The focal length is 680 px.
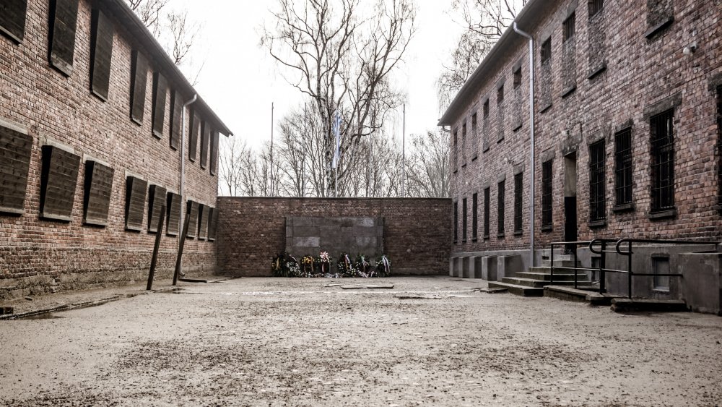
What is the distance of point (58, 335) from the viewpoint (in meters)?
7.00

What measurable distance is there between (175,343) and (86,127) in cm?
972

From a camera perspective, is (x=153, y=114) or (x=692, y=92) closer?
(x=692, y=92)

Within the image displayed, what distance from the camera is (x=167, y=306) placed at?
1075cm

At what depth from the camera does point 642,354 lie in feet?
19.2

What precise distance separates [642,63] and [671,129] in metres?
1.55

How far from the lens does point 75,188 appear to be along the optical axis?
46.5ft

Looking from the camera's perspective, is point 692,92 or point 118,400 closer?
point 118,400

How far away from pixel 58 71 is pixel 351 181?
36.3 metres

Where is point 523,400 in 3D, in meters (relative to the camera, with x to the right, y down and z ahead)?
(0.99, 1.20, 4.11)

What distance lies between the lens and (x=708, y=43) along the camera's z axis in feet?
34.0

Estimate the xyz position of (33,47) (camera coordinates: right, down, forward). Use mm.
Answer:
(-5915, -2817, 12219)

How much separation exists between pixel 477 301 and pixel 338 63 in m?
23.6

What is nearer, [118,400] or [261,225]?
[118,400]

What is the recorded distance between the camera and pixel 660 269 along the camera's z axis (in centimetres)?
1145

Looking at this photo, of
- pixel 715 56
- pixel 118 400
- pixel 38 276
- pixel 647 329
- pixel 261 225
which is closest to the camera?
pixel 118 400

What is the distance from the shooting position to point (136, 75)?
18078mm

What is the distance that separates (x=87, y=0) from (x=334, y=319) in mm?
9898

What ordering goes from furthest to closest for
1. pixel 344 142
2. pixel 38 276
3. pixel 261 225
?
pixel 344 142 → pixel 261 225 → pixel 38 276

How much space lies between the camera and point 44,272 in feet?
41.7

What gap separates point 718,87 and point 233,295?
9584mm

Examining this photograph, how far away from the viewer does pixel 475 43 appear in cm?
3030

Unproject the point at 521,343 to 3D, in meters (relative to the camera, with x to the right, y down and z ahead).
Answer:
(1.56, 1.35, 6.57)
